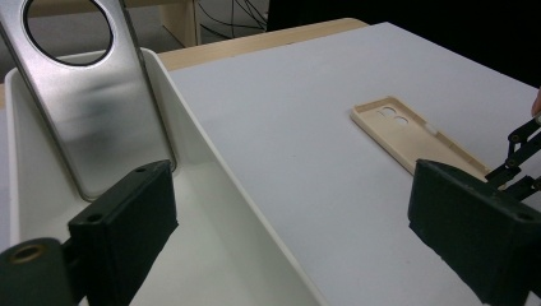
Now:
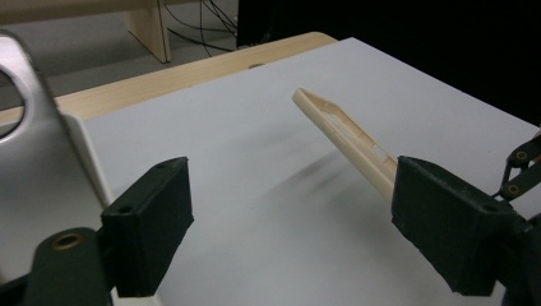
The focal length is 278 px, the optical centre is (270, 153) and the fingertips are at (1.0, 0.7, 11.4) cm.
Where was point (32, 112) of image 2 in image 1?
[117, 43]
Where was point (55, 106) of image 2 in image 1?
[135, 40]
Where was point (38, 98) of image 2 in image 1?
[123, 31]
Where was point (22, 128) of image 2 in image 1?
[108, 56]
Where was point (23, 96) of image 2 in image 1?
[111, 27]
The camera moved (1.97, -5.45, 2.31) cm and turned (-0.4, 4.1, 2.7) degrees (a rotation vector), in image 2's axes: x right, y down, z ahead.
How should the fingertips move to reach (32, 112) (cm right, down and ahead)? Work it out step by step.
In image 1: (117, 43)
Lens distortion: small
Corrected for the turn = (117, 43) rotated by (0.4, -4.1, -2.7) degrees = (84, 44)
Parallax in y = 44 − 112 = -68 px
Pixels from centre = 44 − 153 = -109 px
Depth = (focal length × move down − pixels from centre × move ahead) / parallax = (278 × (-5.45) − (-109) × 2.31) / (-68) = (-1515.1 − (-251.79)) / (-68) = -1263.31 / (-68) = 18.6 cm
Right of the camera ≈ -16.1 cm
Down from the camera ≈ -2.8 cm
Offset = (right, down, depth) − fingertips = (-16.1, -2.8, 18.6) − (1.0, 0.7, 11.4) = (-17.1, -3.5, 7.2) cm
Is that point where the fingertips would close? no
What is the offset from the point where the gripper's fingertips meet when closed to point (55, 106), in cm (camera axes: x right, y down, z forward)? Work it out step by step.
In image 1: (135, 40)
Lens distortion: small
Corrected for the turn = (135, 40) rotated by (0.4, -4.1, -2.7) degrees = (104, 40)
Parallax in y = 40 − 106 = -66 px
Pixels from centre = 40 − 153 = -113 px
Depth = (focal length × move down − pixels from centre × move ahead) / parallax = (278 × (-5.45) − (-113) × 2.31) / (-66) = (-1515.1 − (-261.03)) / (-66) = -1254.07 / (-66) = 19.0 cm
Right of the camera = (x − centre x) × depth / focal length = (55 − 270) × 19.0 / 278 = -14.7 cm
Down from the camera = (y − centre y) × depth / focal length = (106 − 153) × 19.0 / 278 = -3.2 cm
Offset = (right, down, depth) − fingertips = (-14.7, -3.2, 19.0) − (1.0, 0.7, 11.4) = (-15.7, -3.9, 7.6) cm
Is that point where the fingertips would close? no
